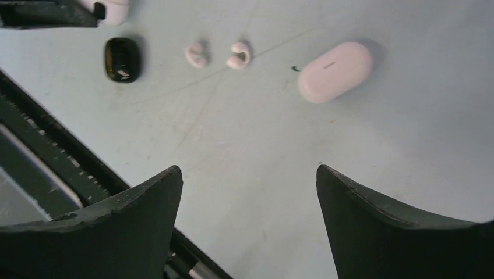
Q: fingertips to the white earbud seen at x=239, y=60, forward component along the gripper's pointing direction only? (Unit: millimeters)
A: 145 mm
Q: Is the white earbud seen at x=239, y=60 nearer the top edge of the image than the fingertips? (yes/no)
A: yes
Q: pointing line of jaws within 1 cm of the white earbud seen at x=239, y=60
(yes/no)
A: no
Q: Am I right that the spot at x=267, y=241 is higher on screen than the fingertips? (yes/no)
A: no
